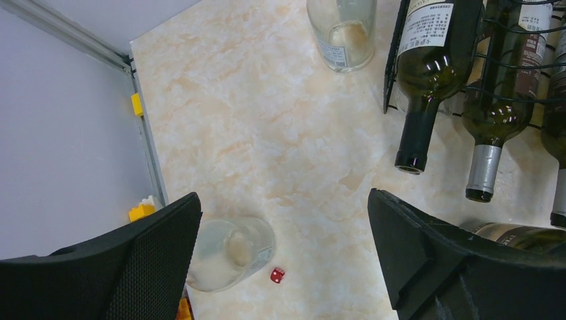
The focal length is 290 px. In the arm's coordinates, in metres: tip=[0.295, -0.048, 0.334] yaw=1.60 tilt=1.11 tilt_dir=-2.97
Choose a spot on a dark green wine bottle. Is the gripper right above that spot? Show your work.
Dark green wine bottle: at (552, 131)
Spot straight below the gripper: (346, 215)
Error right in the picture ≈ 0.256 m
Error up in the picture ≈ 0.095 m
Picture right, in the arm's axes = (cos(yaw), sin(yaw)) = (cos(1.60), sin(1.60)) = (-0.029, 1.000)
Picture up, in the arm's axes = (-sin(yaw), cos(yaw)) = (-1.000, -0.029)
Move = error right × picture right + error up × picture up = 0.256 × (-0.029, 1.000) + 0.095 × (-1.000, -0.029) = (-0.102, 0.253) m
Target = tip + move = (0.295, -0.048) + (-0.102, 0.253) = (0.193, 0.205) m
Distance to move = √((-0.102)² + 0.253²) = 0.273 m
Lined up (within 0.02 m)? 0.273 ≥ 0.02, so no
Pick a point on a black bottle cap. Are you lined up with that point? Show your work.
Black bottle cap: at (480, 196)
Spot straight below the gripper: (346, 215)
Error right in the picture ≈ 0.168 m
Error up in the picture ≈ 0.018 m
Picture right, in the arm's axes = (cos(yaw), sin(yaw)) = (cos(1.60), sin(1.60)) = (-0.029, 1.000)
Picture up, in the arm's axes = (-sin(yaw), cos(yaw)) = (-1.000, -0.029)
Move = error right × picture right + error up × picture up = 0.168 × (-0.029, 1.000) + 0.018 × (-1.000, -0.029) = (-0.023, 0.167) m
Target = tip + move = (0.295, -0.048) + (-0.023, 0.167) = (0.272, 0.119) m
Distance to move = √((-0.023)² + 0.167²) = 0.169 m
Lined up (within 0.02 m)? 0.169 ≥ 0.02, so no
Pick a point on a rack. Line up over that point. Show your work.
Rack: at (548, 66)
Spot straight below the gripper: (346, 215)
Error right in the picture ≈ 0.253 m
Error up in the picture ≈ 0.169 m
Picture right, in the arm's axes = (cos(yaw), sin(yaw)) = (cos(1.60), sin(1.60)) = (-0.029, 1.000)
Picture up, in the arm's axes = (-sin(yaw), cos(yaw)) = (-1.000, -0.029)
Move = error right × picture right + error up × picture up = 0.253 × (-0.029, 1.000) + 0.169 × (-1.000, -0.029) = (-0.176, 0.248) m
Target = tip + move = (0.295, -0.048) + (-0.176, 0.248) = (0.119, 0.200) m
Distance to move = √((-0.176)² + 0.248²) = 0.304 m
Lined up already (within 0.02 m)? 0.304 ≥ 0.02, so no
